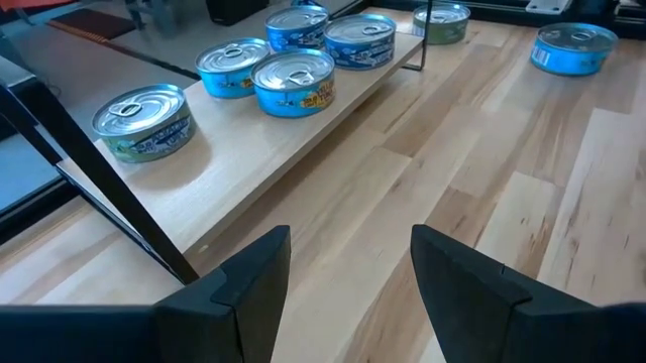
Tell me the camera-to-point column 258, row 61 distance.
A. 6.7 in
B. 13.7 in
B
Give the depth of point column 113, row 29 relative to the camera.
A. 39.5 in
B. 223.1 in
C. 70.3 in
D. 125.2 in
D
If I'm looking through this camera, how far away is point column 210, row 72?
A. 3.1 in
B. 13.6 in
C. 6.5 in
B
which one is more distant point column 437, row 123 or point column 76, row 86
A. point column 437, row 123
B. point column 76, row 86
B
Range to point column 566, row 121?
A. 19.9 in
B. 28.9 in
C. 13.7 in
C
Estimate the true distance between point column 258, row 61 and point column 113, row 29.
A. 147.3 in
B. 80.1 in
A
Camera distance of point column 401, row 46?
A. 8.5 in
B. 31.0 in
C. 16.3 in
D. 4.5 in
C
